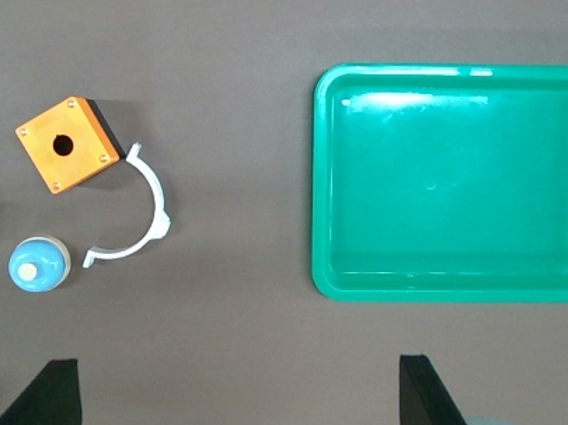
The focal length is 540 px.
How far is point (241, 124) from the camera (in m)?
0.615
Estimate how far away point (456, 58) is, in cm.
61.0
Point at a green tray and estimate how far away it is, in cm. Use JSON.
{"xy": [463, 177], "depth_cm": 62.1}
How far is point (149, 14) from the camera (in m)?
0.604
